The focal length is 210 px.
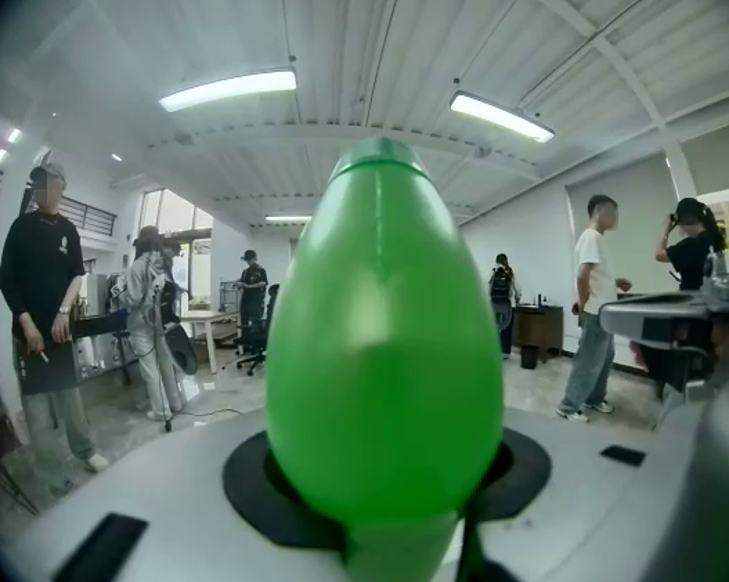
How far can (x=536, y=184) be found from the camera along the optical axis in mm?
2582

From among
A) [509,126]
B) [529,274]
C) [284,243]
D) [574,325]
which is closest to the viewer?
[509,126]

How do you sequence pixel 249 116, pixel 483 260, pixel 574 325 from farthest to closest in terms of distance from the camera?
pixel 483 260, pixel 574 325, pixel 249 116

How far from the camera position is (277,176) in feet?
10.21

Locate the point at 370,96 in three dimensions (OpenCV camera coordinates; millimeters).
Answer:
(7, -1931, 1624)

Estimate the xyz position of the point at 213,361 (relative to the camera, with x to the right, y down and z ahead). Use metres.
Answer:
(-2.073, 0.953, 2.500)

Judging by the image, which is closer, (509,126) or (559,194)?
(509,126)

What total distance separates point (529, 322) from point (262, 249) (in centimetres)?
602.8

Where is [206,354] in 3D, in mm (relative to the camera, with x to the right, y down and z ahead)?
(-2514, 997, 2881)

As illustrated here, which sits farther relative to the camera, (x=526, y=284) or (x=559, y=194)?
(x=526, y=284)

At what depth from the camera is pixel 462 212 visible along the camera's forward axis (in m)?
4.30

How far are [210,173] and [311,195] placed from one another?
6.058ft

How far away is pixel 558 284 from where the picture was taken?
2.61 m

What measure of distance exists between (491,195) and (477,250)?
1359 mm

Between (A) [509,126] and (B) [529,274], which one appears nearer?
(A) [509,126]

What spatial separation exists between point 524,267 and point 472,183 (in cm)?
187.4

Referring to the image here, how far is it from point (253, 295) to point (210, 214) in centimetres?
230.2

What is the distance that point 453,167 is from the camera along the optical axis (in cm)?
286.5

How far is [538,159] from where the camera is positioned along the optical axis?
2.20 metres

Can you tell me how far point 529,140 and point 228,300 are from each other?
7.01 metres

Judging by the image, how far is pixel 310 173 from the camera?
10.239 feet

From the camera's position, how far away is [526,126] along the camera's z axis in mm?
1323

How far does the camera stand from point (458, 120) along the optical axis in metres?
1.85
